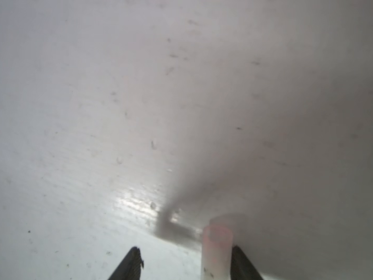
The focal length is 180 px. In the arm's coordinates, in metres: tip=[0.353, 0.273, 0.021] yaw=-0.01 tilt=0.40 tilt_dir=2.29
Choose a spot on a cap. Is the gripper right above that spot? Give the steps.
Cap: at (215, 267)
Where the gripper would land: (188, 243)
Error right in the picture ≈ 0.017 m
Error up in the picture ≈ -0.006 m
Picture right, in the arm's axes = (cos(yaw), sin(yaw)) = (cos(-0.01), sin(-0.01)) = (1.000, -0.010)
Picture up, in the arm's axes = (-sin(yaw), cos(yaw)) = (0.010, 1.000)
Move = error right × picture right + error up × picture up = 0.017 × (1.000, -0.010) + (-0.006) × (0.010, 1.000) = (0.017, -0.006) m
Goal = tip + move = (0.353, 0.273) + (0.017, -0.006) = (0.370, 0.267) m
Distance to move = √(0.017² + (-0.006)²) = 0.018 m
Lined up (within 0.02 m)? 0.018 < 0.02, so yes
